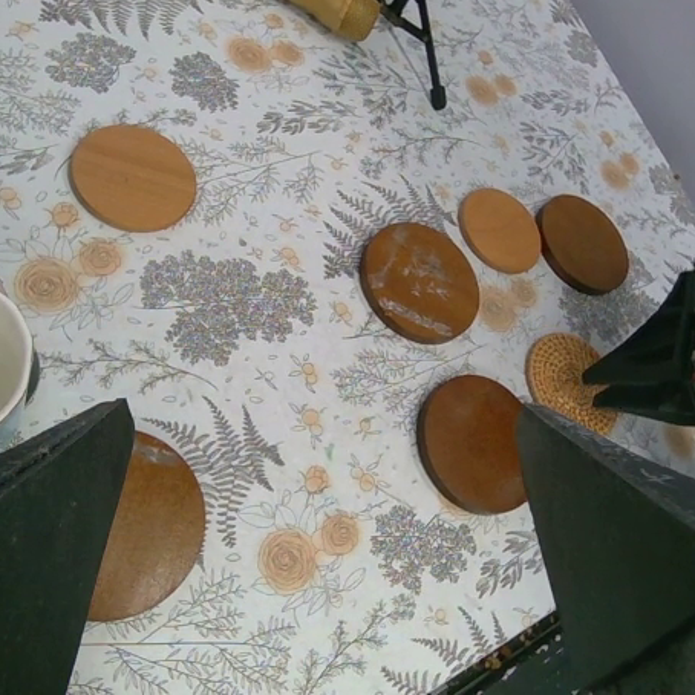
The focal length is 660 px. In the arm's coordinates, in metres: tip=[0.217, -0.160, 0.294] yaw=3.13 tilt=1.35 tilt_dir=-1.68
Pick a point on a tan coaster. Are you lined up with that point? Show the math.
Tan coaster: pixel (130, 170)
Where the gripper would land if lowered vertically: (133, 561)
Gap right in the image ≈ -0.037 m
Gap up in the image ≈ 0.271 m
Image right, in the arm's axes = (cos(yaw), sin(yaw)) = (cos(3.13), sin(3.13)) = (-1.000, 0.012)
Image up, in the arm's axes = (-sin(yaw), cos(yaw)) = (-0.012, -1.000)
Move = gap right · image right + gap up · image up = -0.037 · (-1.000, 0.012) + 0.271 · (-0.012, -1.000) = (0.034, -0.271) m
New position = tip + move = (0.217, -0.160) + (0.034, -0.271) = (0.251, -0.431) m
Distance to move = √(0.034² + (-0.271)²) = 0.273 m
Lined up (within 0.02 m)? 0.273 ≥ 0.02, so no
